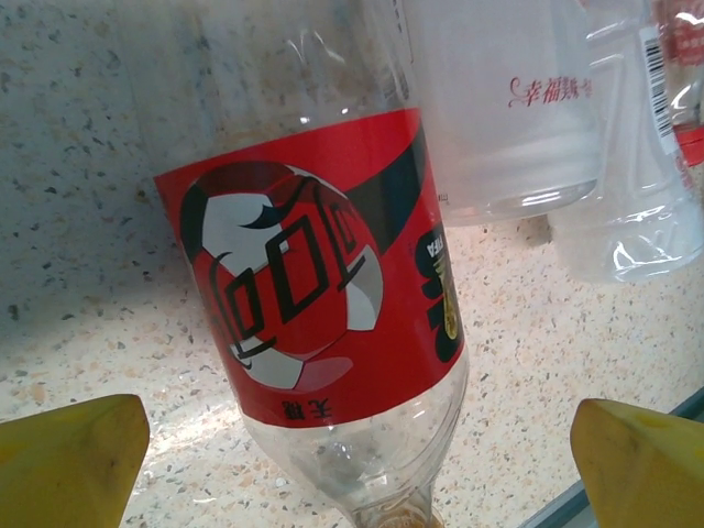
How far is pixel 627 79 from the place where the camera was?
15.0cm

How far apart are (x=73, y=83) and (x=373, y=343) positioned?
111 mm

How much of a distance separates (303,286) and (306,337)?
0.011m

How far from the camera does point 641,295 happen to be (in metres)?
0.269

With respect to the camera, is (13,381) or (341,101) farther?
(341,101)

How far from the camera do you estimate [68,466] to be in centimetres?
7.0

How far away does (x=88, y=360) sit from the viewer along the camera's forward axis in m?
0.128

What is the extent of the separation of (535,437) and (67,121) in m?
0.252

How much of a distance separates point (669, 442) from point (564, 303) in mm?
176

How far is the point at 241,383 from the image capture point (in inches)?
4.14

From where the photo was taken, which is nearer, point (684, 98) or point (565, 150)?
point (565, 150)

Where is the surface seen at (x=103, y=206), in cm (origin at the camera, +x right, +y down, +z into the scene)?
(-7.4, -1.7, 12.6)

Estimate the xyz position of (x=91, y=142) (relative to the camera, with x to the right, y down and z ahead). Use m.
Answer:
(-0.075, -0.035, 0.123)

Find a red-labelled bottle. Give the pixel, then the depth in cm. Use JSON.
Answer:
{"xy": [320, 287], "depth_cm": 8.9}

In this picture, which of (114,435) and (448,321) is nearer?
(114,435)

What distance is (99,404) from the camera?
0.272 ft

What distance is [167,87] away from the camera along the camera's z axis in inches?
5.14

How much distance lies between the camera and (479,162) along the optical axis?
0.397ft
